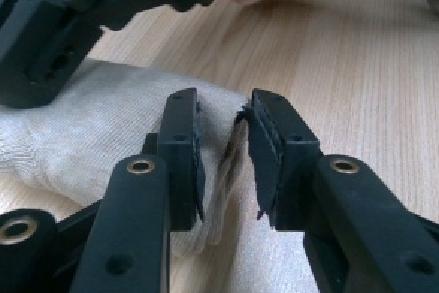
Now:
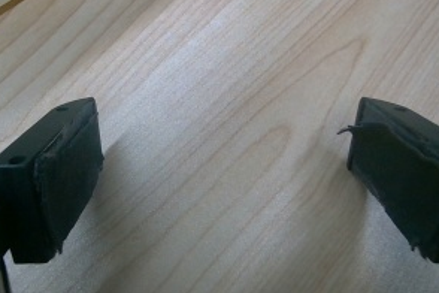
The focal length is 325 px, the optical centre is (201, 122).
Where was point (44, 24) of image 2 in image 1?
out of view
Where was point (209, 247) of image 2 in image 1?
out of view
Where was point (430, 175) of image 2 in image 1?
on the gripper
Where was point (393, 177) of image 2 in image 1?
on the gripper
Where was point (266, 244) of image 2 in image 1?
out of view
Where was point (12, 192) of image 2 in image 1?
on the gripper
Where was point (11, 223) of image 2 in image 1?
on the gripper
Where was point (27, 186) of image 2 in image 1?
on the gripper
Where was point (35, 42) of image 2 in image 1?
out of view
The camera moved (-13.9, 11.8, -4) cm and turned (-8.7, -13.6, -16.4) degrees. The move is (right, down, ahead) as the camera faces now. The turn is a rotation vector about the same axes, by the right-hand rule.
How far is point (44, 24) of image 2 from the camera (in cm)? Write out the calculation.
Same point in image 1: out of view, so can't triangulate
Depth by eye ~ 12.5 cm
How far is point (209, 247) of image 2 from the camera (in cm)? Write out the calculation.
Same point in image 1: out of view, so can't triangulate
Depth by eye ~ 9.2 cm
